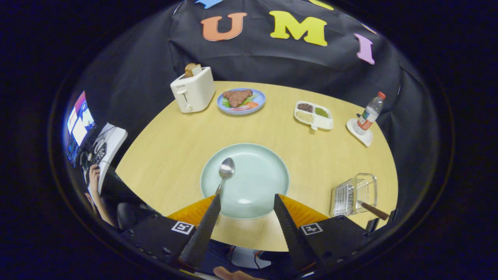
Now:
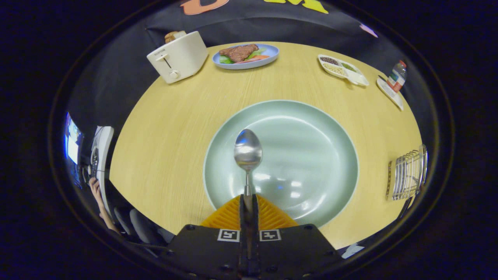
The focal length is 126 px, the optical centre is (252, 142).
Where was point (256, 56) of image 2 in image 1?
[248, 103]
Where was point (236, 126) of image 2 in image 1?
[224, 155]
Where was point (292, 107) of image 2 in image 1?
[257, 148]
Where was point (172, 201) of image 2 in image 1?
[174, 192]
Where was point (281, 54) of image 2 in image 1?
[268, 100]
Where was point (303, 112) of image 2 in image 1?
[263, 152]
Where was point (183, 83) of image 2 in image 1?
[193, 115]
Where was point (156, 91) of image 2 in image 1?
[171, 114]
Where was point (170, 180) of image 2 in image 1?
[176, 180]
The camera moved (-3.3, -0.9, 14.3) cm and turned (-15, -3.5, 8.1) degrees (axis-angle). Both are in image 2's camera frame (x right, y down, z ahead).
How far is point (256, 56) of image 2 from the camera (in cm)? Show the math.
In image 1: (248, 103)
Lens distortion: too large to triangulate
Depth by eye ~ 28.6 cm
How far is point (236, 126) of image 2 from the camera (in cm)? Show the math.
In image 1: (224, 155)
Lens distortion: small
Without the rotation = (224, 155) rotated by (15, 3.5, -8.1) degrees = (232, 125)
Shift in x = 232 - 236 = -4 px, too small to triangulate
Depth by eye ~ 17.6 cm
